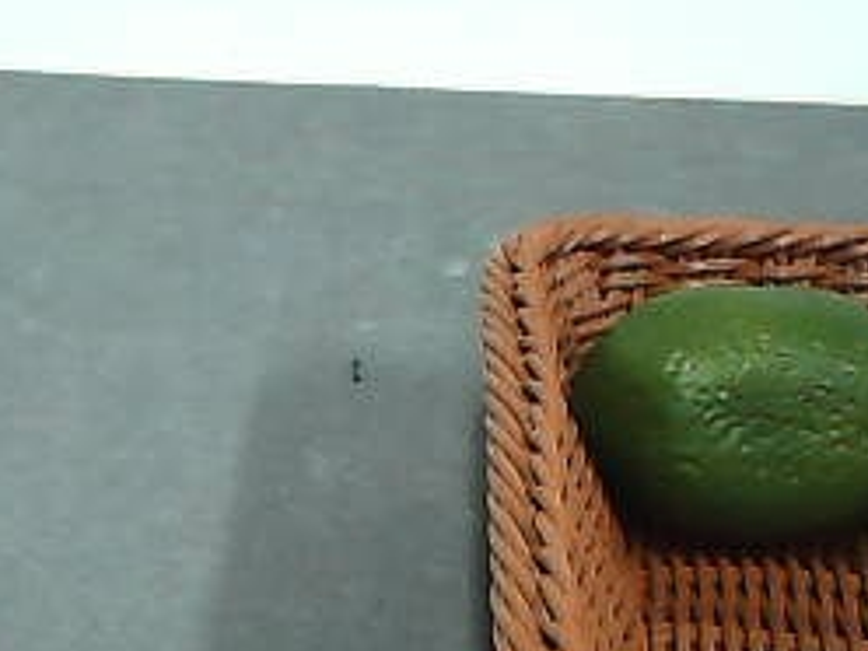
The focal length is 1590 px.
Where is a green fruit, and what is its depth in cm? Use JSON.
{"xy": [747, 411], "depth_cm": 34.1}
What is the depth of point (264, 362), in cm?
48.0
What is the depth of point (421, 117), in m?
0.689
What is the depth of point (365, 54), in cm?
71.3
